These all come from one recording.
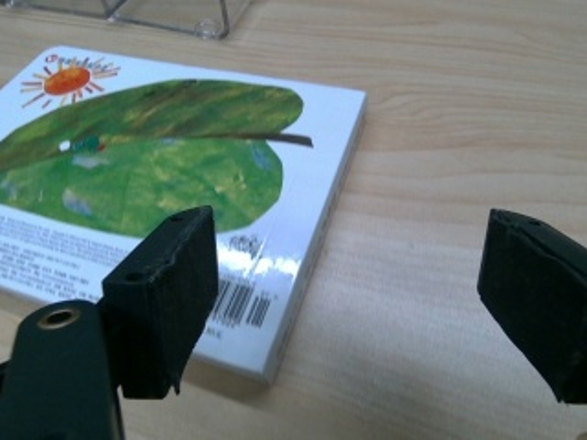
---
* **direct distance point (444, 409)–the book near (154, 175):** 13.7 centimetres
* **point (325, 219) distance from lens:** 15.4 centimetres
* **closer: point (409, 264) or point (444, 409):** point (444, 409)
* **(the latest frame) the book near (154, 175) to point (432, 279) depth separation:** 2.2 centimetres
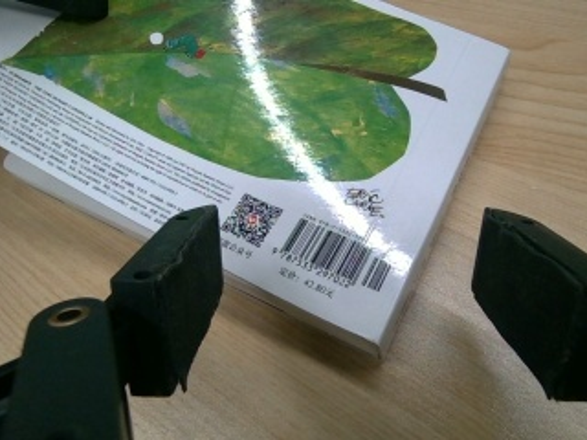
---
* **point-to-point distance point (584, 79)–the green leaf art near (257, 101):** 13.4 centimetres
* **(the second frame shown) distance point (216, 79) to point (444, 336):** 11.5 centimetres
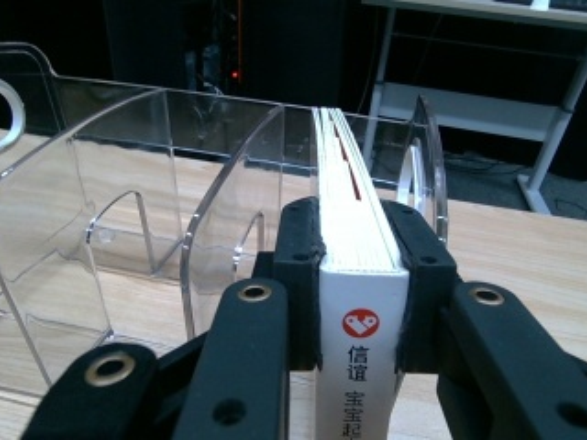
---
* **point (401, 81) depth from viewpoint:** 165.8 centimetres
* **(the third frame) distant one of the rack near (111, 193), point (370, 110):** point (370, 110)
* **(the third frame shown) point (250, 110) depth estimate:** 24.3 centimetres
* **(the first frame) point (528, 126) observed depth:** 18.2 centimetres
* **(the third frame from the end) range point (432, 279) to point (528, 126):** 9.7 centimetres
